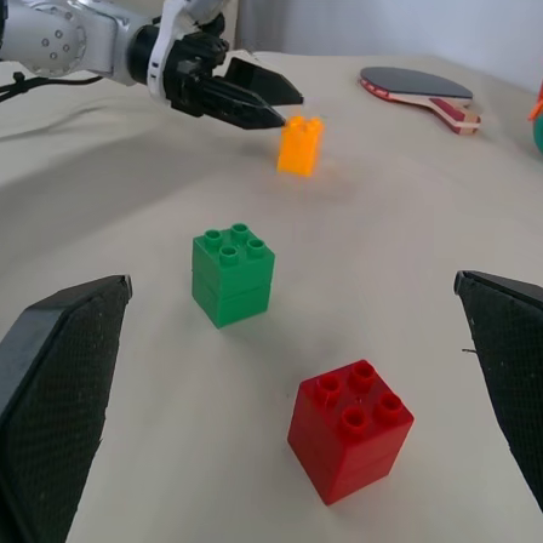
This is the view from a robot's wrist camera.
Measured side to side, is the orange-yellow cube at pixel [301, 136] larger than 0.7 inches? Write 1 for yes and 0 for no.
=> 1
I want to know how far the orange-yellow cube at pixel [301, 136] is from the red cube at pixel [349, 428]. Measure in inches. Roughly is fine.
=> The straight-line distance between the orange-yellow cube at pixel [301, 136] and the red cube at pixel [349, 428] is 11 inches.
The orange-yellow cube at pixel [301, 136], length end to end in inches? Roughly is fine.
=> The estimated length of the orange-yellow cube at pixel [301, 136] is 2 inches.
